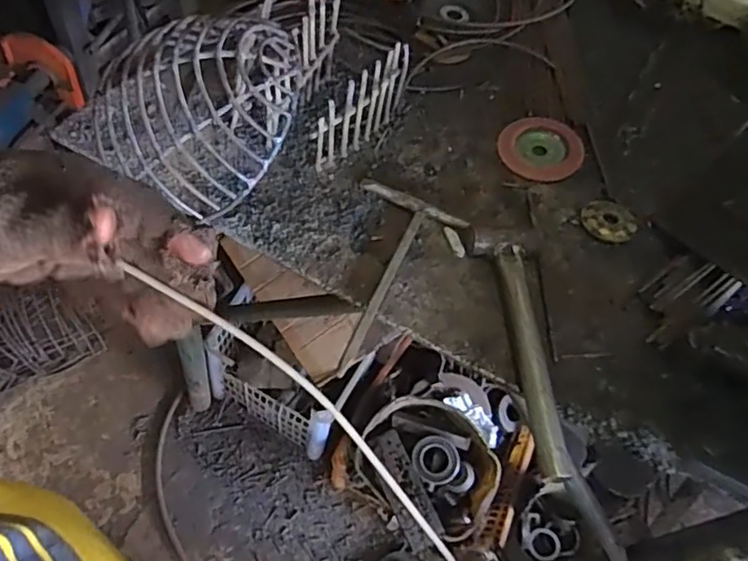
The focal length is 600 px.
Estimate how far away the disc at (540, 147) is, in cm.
69.3
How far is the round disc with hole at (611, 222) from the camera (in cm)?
64.4
